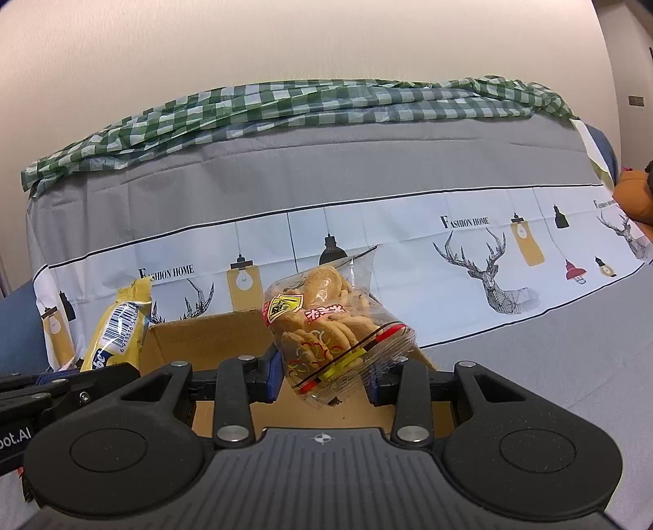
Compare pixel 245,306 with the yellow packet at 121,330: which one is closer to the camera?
The yellow packet at 121,330
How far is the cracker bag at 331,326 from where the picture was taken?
11.5 cm
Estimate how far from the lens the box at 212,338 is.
34.9 cm
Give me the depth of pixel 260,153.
54.5 cm
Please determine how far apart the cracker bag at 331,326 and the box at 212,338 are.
27.7 cm
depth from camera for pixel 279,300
13.5 cm
